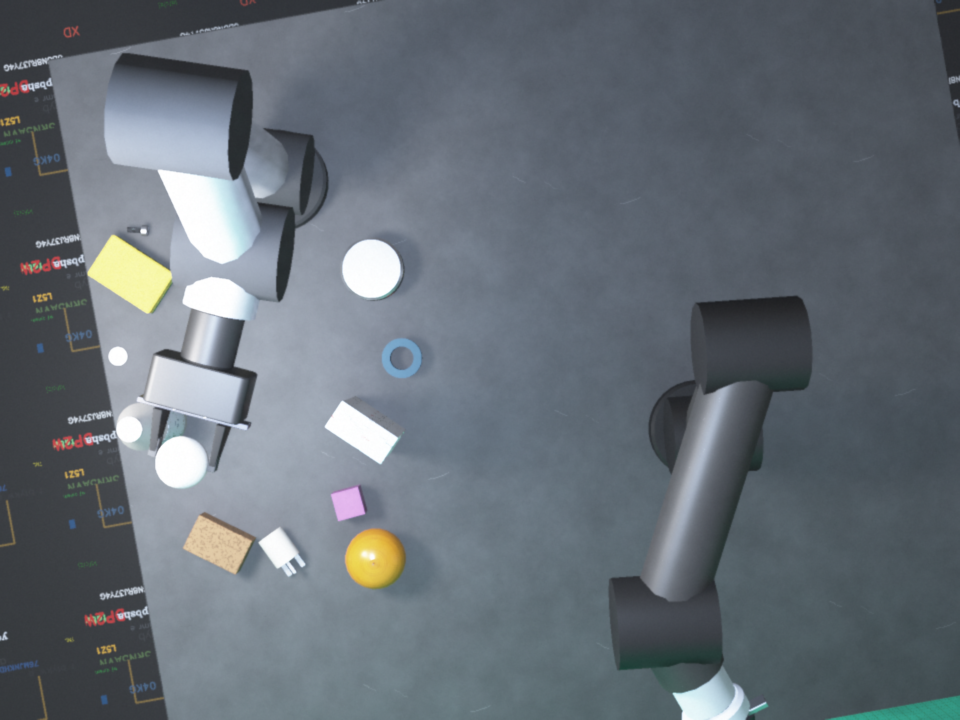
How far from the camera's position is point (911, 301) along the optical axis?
5.936 feet

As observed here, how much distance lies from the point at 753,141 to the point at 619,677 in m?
0.757

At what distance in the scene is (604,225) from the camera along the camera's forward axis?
5.933 feet

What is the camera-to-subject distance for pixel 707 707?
1.447 m

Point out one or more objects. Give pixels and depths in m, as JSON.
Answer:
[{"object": "bottle", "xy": [141, 423], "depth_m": 1.633}, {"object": "coin", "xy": [118, 356], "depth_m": 1.807}]

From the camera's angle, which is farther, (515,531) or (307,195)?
(515,531)

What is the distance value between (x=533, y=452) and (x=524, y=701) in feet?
1.123

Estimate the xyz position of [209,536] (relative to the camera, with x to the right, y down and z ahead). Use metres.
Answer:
(-0.364, 0.237, 1.775)

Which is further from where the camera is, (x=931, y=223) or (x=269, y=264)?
(x=931, y=223)

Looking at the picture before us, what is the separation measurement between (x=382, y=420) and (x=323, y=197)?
31.5cm

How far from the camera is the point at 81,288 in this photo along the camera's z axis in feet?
8.410

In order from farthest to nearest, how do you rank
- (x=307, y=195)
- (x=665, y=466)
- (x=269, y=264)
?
(x=665, y=466), (x=307, y=195), (x=269, y=264)

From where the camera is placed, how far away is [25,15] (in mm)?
2560

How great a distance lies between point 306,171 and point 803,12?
2.352 ft

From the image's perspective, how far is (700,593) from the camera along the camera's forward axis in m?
1.412

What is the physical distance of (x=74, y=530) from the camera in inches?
101.05

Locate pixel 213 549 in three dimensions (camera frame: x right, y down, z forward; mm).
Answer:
(-358, 255, 1775)

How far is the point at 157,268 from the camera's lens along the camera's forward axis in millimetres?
1782
